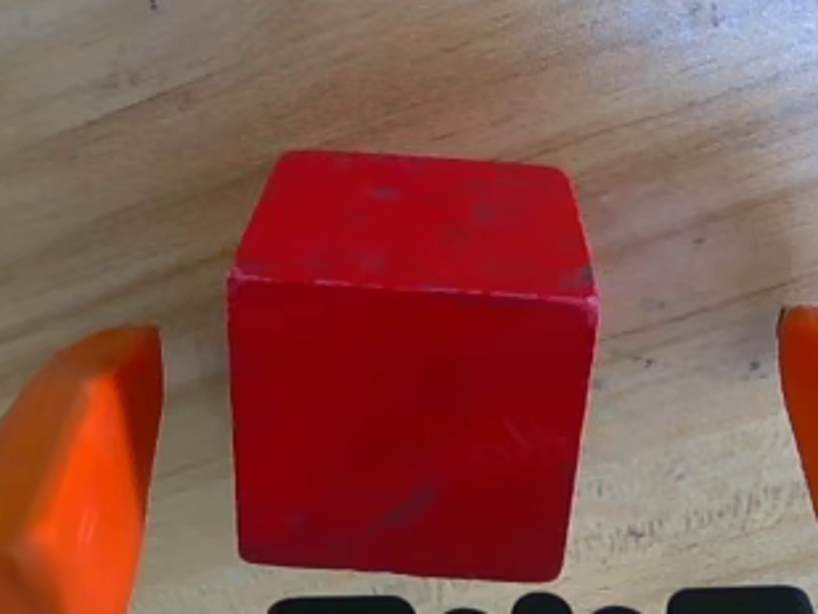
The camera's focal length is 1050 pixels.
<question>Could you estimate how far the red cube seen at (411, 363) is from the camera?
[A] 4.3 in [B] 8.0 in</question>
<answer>[A]</answer>
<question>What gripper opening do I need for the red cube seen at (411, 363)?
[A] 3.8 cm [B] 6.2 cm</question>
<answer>[A]</answer>
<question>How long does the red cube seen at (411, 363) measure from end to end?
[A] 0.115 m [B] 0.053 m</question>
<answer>[B]</answer>
